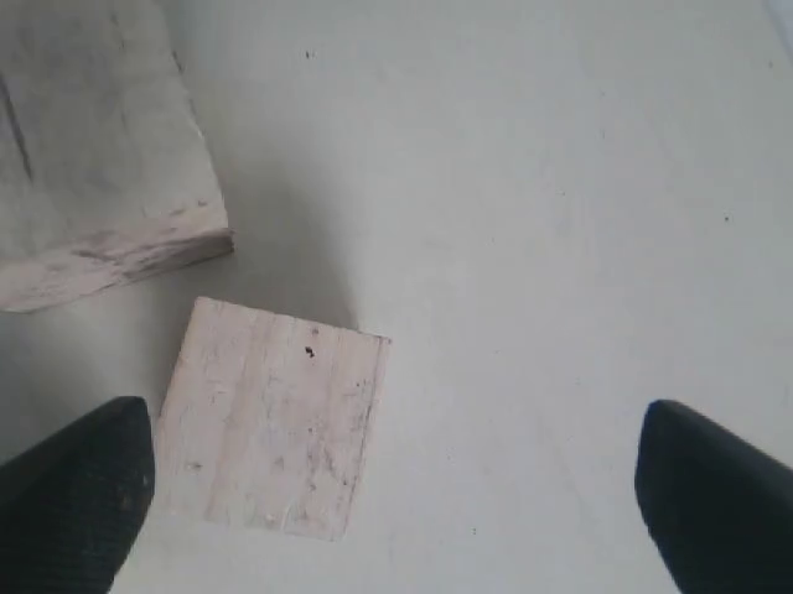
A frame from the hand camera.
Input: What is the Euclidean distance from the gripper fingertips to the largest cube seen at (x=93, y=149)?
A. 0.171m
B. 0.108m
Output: B
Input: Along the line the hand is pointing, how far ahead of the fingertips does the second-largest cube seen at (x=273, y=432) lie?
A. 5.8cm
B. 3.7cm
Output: B
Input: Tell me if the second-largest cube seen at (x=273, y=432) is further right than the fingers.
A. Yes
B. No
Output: B
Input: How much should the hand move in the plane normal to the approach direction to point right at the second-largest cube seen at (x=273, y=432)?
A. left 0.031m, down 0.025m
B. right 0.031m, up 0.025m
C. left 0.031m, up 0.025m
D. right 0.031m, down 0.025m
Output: A
